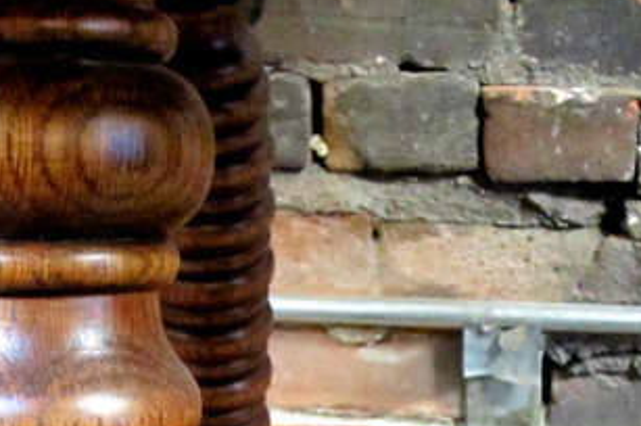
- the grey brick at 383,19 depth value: 150 centimetres
